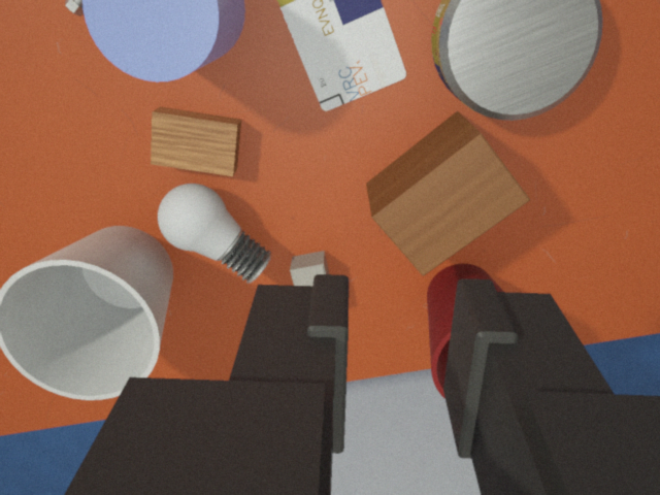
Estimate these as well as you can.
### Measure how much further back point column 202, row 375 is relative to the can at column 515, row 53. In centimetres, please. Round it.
13cm

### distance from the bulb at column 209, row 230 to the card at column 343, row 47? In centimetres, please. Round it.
13cm

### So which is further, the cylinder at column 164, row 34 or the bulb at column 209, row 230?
The bulb

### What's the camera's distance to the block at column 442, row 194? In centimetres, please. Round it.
30cm

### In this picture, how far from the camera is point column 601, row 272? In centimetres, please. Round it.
39cm

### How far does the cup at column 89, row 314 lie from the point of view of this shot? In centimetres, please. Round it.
38cm

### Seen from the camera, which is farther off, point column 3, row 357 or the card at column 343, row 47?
Point column 3, row 357

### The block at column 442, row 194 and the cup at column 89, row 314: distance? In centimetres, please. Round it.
25cm

